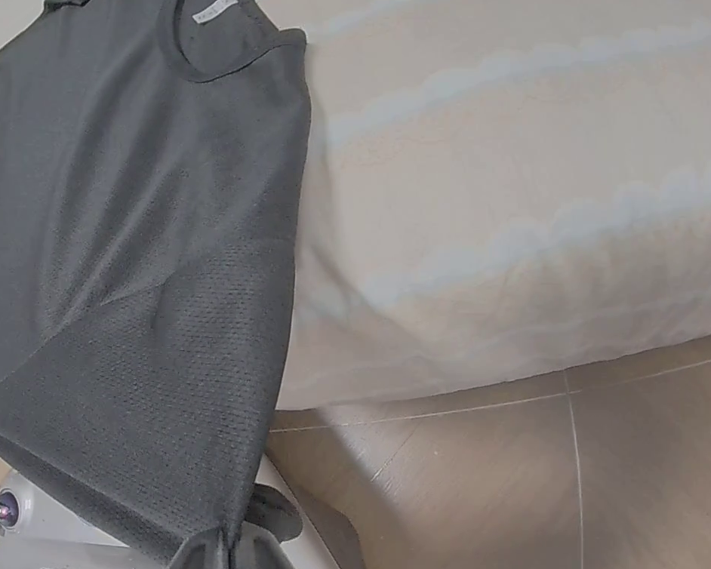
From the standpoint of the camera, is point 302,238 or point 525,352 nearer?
point 302,238

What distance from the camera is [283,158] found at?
0.169 metres

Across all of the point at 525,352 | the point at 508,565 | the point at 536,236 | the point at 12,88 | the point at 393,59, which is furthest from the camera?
the point at 508,565

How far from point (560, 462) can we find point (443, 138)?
507mm

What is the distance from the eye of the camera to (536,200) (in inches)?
6.41

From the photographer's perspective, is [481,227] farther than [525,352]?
No

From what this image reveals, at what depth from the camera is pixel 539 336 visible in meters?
0.208

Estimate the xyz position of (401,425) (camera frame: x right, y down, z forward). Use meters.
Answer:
(0.070, 0.189, 0.529)

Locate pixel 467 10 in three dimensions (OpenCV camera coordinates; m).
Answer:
(0.069, -0.145, 0.197)

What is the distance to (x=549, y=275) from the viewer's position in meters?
0.171

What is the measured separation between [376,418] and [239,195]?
44.3 cm

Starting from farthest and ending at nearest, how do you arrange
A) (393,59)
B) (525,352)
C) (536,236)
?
(525,352) > (393,59) > (536,236)

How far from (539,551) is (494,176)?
0.537 m

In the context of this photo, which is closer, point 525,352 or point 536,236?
point 536,236

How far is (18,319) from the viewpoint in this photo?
17.9 centimetres

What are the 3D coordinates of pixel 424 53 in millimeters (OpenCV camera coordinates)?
(40, -113, 189)

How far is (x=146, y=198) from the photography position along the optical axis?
0.182 metres

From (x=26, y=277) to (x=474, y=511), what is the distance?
0.558 meters

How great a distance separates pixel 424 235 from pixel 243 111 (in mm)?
109

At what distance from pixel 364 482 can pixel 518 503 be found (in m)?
0.212

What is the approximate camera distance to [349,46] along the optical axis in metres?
0.200

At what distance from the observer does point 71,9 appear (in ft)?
0.951

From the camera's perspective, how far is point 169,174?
0.185 metres
